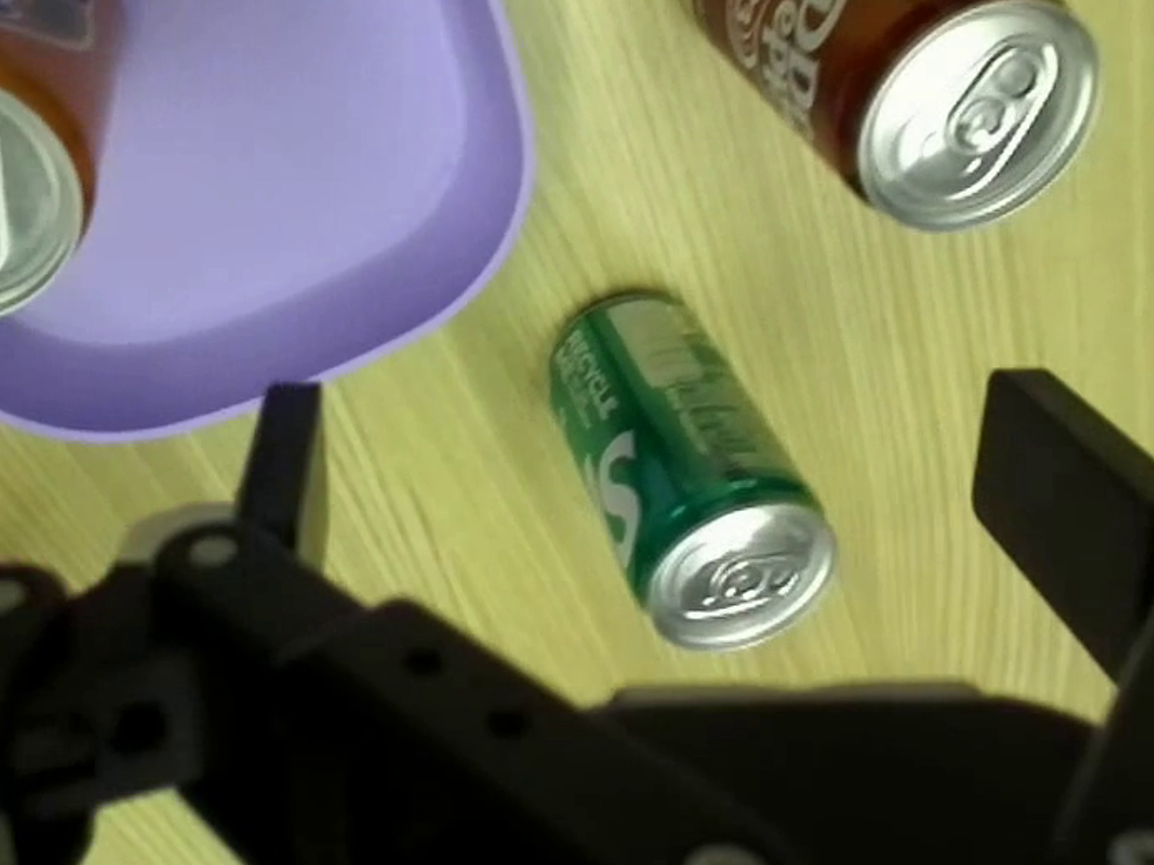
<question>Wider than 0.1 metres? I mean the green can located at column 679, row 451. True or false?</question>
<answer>false</answer>
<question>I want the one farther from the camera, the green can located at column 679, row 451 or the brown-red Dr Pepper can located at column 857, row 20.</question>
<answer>the green can</answer>
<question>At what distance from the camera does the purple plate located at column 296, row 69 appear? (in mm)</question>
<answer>about 336 millimetres</answer>
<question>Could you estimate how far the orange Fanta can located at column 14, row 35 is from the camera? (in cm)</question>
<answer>about 23.0 centimetres</answer>
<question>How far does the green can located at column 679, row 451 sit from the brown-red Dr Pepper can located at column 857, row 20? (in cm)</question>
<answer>about 12.5 centimetres</answer>
